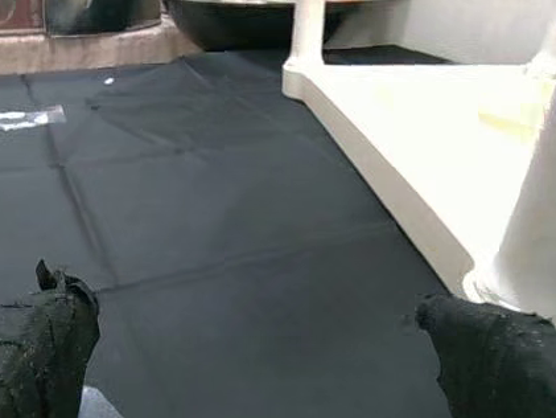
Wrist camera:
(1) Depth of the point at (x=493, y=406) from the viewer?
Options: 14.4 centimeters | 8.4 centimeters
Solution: 8.4 centimeters
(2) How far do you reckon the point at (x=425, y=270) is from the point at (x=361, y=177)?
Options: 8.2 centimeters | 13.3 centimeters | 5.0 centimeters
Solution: 13.3 centimeters
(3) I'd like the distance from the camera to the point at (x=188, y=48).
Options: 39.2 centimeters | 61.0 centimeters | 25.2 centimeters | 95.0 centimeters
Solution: 95.0 centimeters
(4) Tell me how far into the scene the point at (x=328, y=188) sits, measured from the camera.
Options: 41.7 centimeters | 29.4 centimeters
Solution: 41.7 centimeters
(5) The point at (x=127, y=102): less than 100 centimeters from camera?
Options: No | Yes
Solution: Yes
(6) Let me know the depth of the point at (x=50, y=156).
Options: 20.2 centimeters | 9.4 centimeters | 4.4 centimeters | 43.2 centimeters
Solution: 43.2 centimeters
